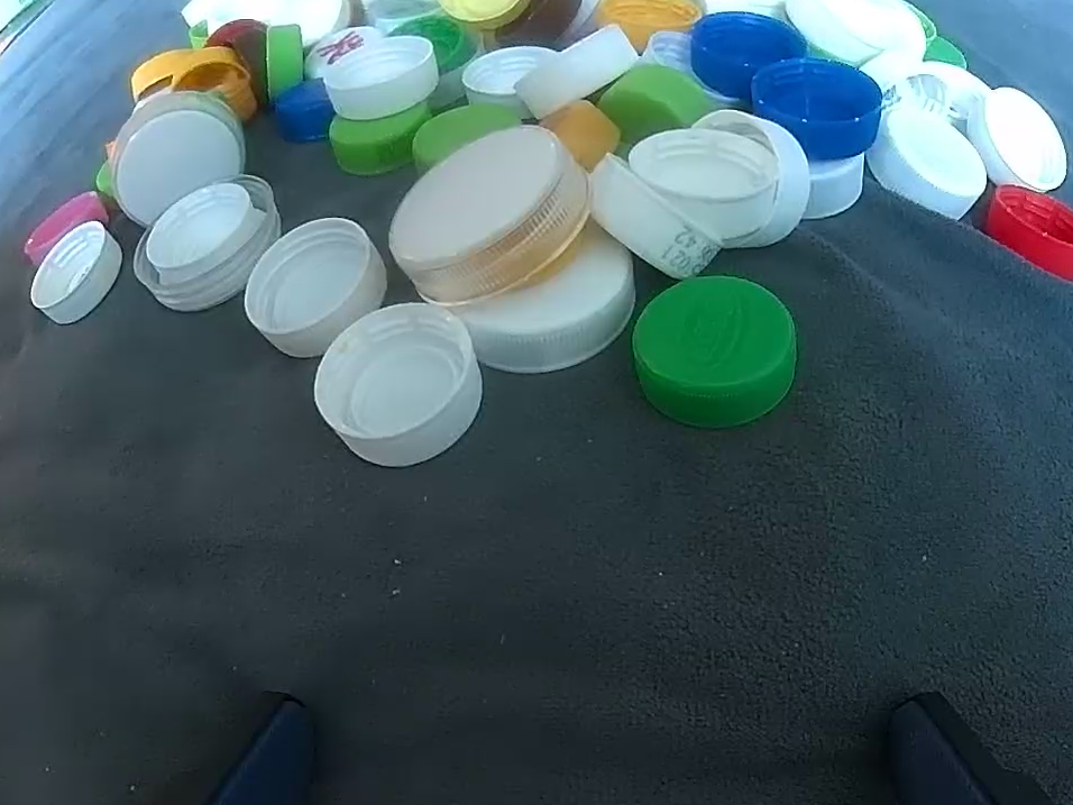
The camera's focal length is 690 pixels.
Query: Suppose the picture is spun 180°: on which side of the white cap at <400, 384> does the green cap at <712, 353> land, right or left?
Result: left
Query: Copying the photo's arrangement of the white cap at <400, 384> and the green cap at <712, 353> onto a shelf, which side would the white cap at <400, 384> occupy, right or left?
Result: left
